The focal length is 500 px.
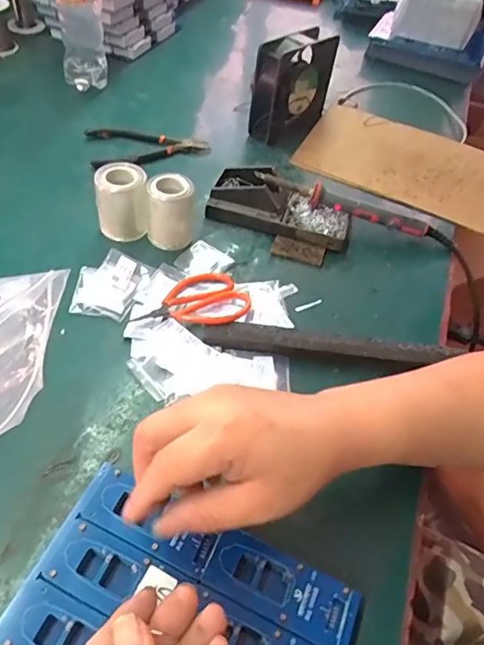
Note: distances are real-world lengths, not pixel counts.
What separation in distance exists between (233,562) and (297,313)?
9.40 inches

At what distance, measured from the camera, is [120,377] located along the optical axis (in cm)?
41.8

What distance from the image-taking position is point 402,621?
332 millimetres

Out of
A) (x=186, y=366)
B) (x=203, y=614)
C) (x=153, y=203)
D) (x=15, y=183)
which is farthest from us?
(x=15, y=183)

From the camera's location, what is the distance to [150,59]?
0.826 m

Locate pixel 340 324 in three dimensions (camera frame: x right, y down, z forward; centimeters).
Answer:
(9.5, 0.1, 48.2)

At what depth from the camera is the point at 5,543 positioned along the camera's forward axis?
0.328m

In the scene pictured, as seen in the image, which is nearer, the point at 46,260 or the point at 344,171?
the point at 46,260

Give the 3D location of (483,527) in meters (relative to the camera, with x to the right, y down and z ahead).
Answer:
(0.461, 0.393, 0.971)

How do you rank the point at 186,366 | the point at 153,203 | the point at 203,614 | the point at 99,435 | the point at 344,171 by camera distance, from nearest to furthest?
the point at 203,614 → the point at 99,435 → the point at 186,366 → the point at 153,203 → the point at 344,171

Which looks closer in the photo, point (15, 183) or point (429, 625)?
point (429, 625)

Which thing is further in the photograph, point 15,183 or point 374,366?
point 15,183

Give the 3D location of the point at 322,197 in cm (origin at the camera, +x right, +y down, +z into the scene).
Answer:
(8.8, -13.8, 55.1)

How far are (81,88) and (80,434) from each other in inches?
22.53

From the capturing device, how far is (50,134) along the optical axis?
25.82 inches

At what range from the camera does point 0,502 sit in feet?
1.131

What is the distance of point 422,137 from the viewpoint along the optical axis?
0.682 meters

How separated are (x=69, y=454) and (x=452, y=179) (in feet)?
1.812

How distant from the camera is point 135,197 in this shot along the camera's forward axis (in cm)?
50.8

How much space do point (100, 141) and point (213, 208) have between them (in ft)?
0.679

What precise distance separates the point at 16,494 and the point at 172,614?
0.534 feet

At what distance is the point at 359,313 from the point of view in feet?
1.640

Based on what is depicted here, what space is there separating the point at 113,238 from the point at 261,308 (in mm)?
184
